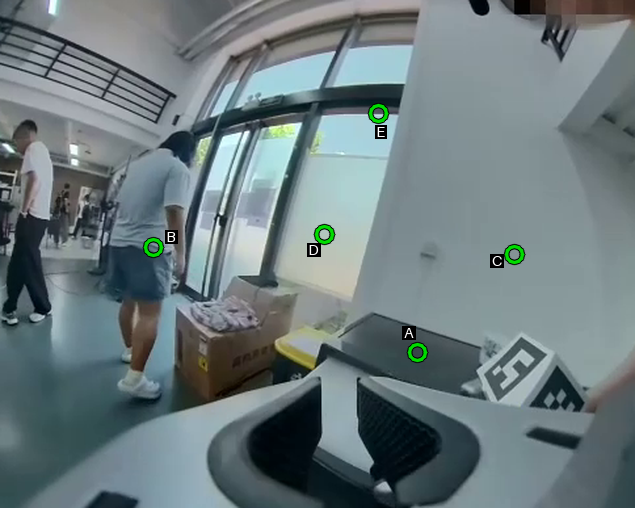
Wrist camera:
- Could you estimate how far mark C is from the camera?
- 32.6 in
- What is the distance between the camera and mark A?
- 18.0 in
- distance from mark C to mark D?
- 54.7 in
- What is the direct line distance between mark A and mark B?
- 52.4 in
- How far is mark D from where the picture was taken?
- 67.8 in
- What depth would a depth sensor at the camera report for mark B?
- 37.8 in
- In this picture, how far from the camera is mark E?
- 66.2 in
